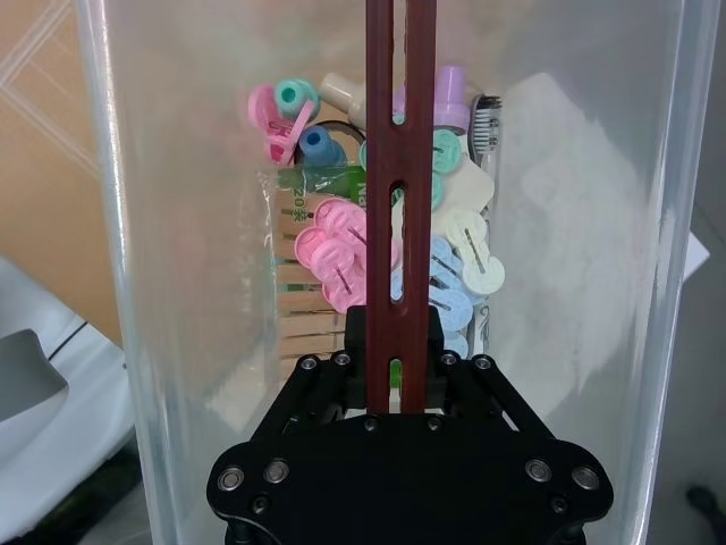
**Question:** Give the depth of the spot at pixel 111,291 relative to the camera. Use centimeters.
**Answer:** 49.4 centimeters from the camera.

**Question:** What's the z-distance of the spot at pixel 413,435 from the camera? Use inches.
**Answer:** Depth: 4.7 inches.

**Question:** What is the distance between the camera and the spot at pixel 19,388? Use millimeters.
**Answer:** I'd say 456 millimeters.

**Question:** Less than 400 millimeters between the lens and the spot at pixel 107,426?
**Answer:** no

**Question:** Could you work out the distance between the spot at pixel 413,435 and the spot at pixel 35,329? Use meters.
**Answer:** They're about 0.684 meters apart.

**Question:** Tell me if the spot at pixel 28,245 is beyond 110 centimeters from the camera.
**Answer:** no

